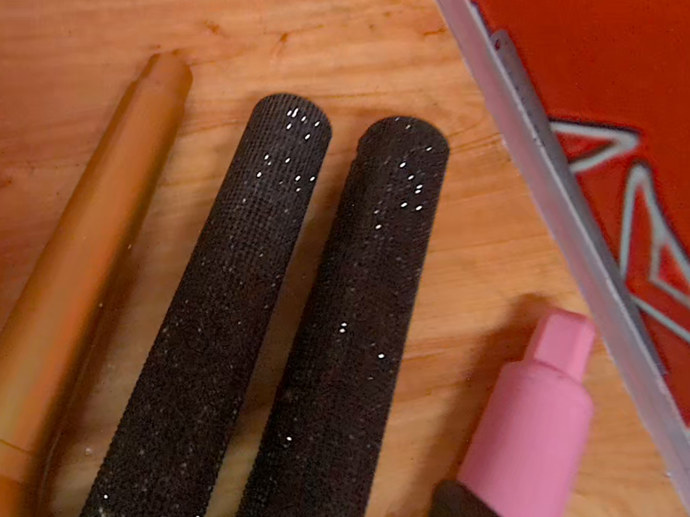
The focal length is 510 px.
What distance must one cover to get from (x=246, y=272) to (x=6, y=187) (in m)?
0.121

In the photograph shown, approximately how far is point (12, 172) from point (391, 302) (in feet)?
0.586

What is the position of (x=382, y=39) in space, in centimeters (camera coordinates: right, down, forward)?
(1.9, -11.9, 30.9)

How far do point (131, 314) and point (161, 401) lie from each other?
2.03 inches

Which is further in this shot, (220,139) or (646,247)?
(646,247)

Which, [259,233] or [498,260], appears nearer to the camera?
[259,233]

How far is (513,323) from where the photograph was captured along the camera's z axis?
27.6 centimetres

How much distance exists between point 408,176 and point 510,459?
111mm

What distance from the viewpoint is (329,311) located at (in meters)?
0.212

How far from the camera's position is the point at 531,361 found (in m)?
0.245

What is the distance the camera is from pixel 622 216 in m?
0.341

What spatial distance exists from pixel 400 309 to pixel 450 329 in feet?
0.158

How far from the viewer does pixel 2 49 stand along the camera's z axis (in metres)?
0.220

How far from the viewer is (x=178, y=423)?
6.66 inches

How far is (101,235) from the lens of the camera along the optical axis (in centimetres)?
18.5

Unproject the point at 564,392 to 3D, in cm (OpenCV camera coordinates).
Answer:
(8.0, 4.8, 23.7)

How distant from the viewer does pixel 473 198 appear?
0.293m

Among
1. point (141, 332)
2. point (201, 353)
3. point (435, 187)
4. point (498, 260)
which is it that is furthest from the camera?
point (498, 260)

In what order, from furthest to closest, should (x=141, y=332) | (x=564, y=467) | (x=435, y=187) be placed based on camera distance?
(x=435, y=187) → (x=564, y=467) → (x=141, y=332)

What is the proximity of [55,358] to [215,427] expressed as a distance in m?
0.063

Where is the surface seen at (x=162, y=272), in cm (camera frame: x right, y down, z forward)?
(-8.2, 0.6, 21.8)

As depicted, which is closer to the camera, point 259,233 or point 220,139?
point 259,233

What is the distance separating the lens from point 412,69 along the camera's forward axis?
30.9 cm
